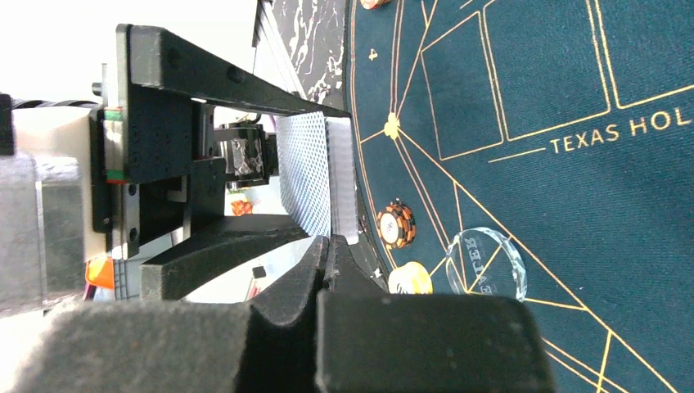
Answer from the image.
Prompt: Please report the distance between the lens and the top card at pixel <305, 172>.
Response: 18.7 cm.

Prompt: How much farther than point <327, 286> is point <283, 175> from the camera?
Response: 13.7 cm.

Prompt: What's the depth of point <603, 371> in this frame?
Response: 18.8 cm.

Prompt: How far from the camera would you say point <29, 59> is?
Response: 57.0 cm.

